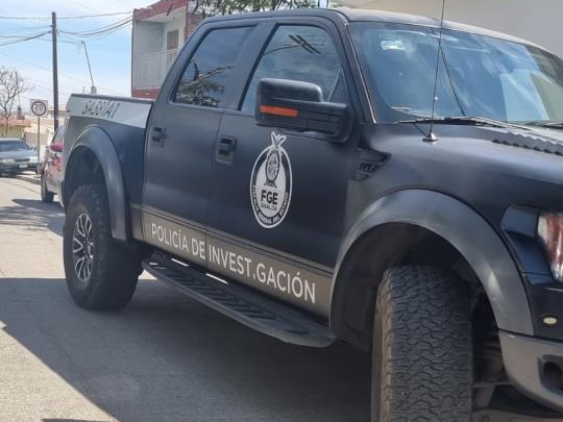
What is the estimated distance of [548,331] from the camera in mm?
2844

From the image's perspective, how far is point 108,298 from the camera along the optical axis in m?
6.37

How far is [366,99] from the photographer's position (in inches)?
156

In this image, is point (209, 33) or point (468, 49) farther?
point (209, 33)

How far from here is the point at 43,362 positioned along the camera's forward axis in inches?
201

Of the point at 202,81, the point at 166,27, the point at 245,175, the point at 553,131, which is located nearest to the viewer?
the point at 553,131

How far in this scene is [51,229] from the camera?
1243 centimetres

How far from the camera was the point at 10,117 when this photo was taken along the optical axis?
75.1 metres

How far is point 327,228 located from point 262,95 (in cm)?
68

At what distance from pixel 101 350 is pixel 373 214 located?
2.56 m

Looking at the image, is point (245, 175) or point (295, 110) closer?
point (295, 110)

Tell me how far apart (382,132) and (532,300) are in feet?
4.00

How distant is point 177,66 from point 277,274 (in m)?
2.12

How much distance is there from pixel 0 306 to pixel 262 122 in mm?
3554

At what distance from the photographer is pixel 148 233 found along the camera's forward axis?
18.9ft

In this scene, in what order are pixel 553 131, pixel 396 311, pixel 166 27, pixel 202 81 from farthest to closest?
pixel 166 27 > pixel 202 81 > pixel 553 131 > pixel 396 311

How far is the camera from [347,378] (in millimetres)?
5228

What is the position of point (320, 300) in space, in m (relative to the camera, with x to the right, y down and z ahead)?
(0.18, 0.41, 4.04)

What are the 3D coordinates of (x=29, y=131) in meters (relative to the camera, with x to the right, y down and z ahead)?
(-21.32, -6.71, 74.69)

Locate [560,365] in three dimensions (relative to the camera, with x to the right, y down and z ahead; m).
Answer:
(0.92, 0.51, 2.87)

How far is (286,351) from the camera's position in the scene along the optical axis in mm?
5734

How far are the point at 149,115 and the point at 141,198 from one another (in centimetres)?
57
